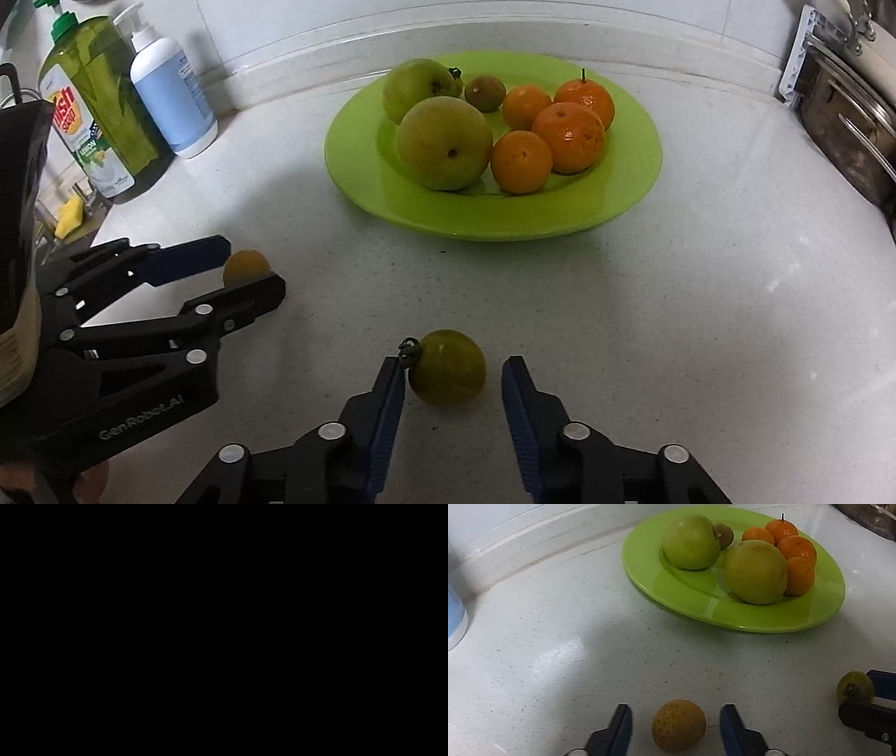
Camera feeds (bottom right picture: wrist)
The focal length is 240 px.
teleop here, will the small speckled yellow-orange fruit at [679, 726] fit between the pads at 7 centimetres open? yes
